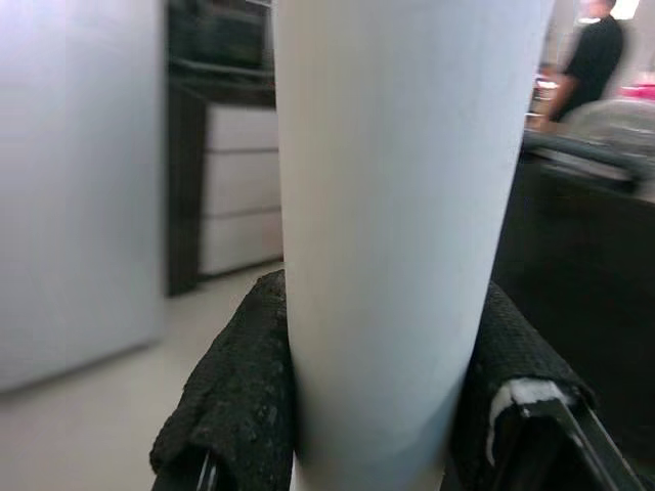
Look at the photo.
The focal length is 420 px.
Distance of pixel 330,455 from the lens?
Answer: It's 0.068 m away.
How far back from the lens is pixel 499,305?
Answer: Its depth is about 0.072 m.
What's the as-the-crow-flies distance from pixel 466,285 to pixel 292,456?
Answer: roughly 0.040 m
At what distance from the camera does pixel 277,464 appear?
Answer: The depth is 0.060 m.
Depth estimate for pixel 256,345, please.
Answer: Roughly 0.065 m from the viewpoint.
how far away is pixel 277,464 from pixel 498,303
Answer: 0.045 m or so.
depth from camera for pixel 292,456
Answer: 0.068 m from the camera.
